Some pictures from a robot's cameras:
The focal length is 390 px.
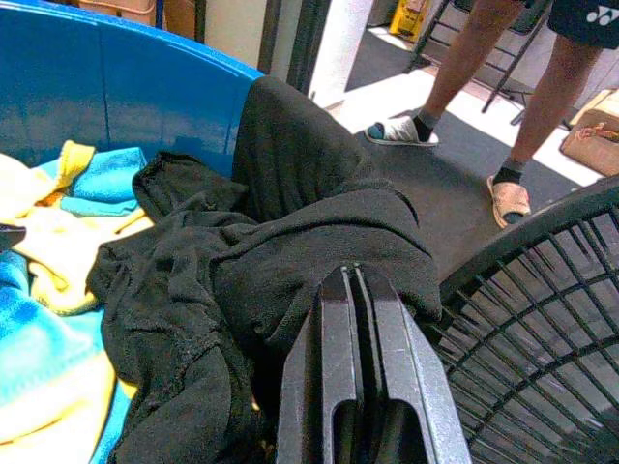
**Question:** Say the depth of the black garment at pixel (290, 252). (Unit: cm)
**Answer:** 14.2 cm

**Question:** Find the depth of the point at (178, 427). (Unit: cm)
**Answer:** 11.4 cm

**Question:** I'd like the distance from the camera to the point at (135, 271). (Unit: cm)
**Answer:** 19.4 cm

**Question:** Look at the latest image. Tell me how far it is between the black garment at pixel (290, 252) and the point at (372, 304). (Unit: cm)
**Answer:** 6.1 cm

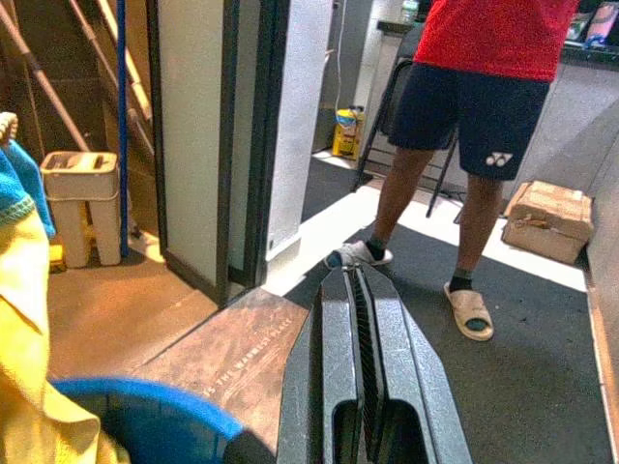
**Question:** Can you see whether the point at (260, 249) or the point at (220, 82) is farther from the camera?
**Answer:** the point at (260, 249)

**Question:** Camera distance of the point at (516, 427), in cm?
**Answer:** 91.4 cm

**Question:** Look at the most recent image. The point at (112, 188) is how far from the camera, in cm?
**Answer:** 115.5 cm

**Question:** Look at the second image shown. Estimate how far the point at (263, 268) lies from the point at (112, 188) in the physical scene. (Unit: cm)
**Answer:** 50.4 cm

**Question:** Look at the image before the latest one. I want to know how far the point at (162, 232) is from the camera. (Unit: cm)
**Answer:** 21.9 cm

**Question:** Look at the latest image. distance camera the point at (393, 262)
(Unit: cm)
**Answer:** 146.8 cm

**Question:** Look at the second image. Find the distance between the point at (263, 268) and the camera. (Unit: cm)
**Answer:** 122.9 cm

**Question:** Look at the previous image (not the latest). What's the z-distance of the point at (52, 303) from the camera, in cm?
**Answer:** 19.2 cm

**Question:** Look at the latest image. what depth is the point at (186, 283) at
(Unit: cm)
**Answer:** 123.0 cm

